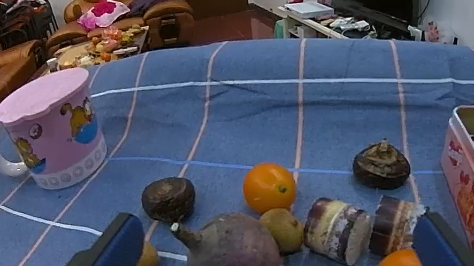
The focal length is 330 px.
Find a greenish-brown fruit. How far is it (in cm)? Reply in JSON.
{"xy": [279, 221], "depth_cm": 18.5}
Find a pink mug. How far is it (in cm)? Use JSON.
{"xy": [50, 122], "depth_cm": 22.3}
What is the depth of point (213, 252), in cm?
14.4
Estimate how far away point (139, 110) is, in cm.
33.1
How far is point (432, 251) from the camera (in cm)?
8.8
